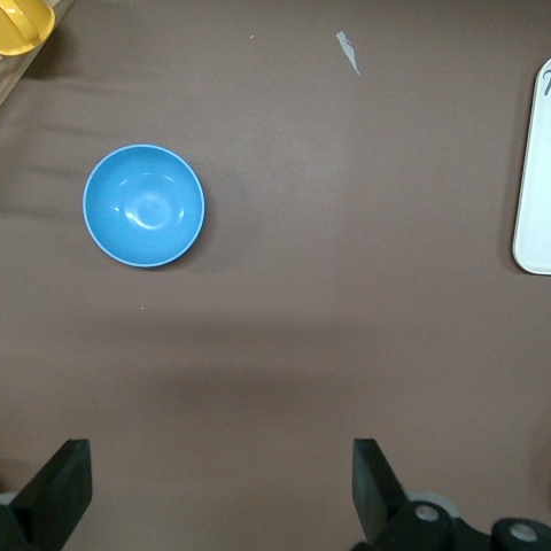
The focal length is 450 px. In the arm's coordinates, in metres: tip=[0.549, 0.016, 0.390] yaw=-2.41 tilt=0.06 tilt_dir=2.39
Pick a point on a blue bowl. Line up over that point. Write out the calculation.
Blue bowl: pixel (142, 207)
Going straight down, the gripper lands at: (242, 284)
Error right in the image ≈ -0.116 m
Error up in the image ≈ 0.099 m
Image right, in the arm's axes = (cos(yaw), sin(yaw)) = (cos(-2.41), sin(-2.41)) = (-0.744, -0.668)
Image up, in the arm's axes = (-sin(yaw), cos(yaw)) = (0.668, -0.744)
Move = error right * image right + error up * image up = -0.116 * (-0.744, -0.668) + 0.099 * (0.668, -0.744) = (0.152, 0.004) m
New position = tip + move = (0.549, 0.016) + (0.152, 0.004) = (0.701, 0.020) m
Distance to move = sqrt(0.152^2 + 0.004^2) = 0.152 m
Lined up before the move (within 0.02 m)? 0.152 >= 0.02, so no
